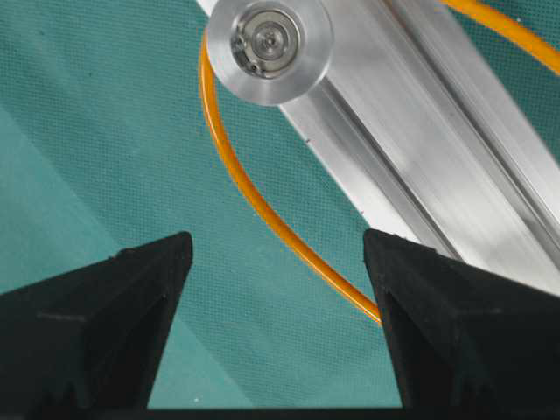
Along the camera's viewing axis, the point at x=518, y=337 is 76 mm out.
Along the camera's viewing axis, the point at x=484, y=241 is 194 mm out.
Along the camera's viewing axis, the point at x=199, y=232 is 236 mm out.
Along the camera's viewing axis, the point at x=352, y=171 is 195 mm out.
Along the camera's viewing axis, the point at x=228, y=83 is 152 mm out.
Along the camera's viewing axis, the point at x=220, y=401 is 258 mm out.
